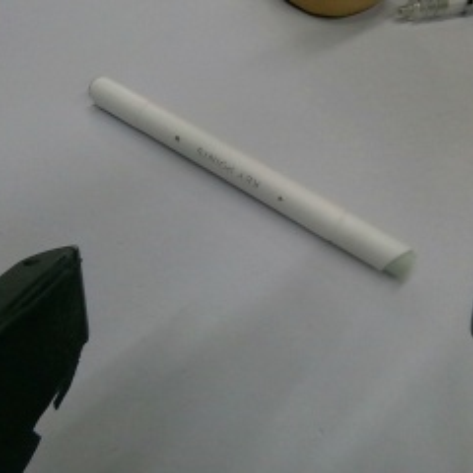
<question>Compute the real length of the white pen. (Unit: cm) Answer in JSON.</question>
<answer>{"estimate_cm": 14.6}</answer>
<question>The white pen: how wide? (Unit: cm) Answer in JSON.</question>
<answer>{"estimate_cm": 1.2}</answer>
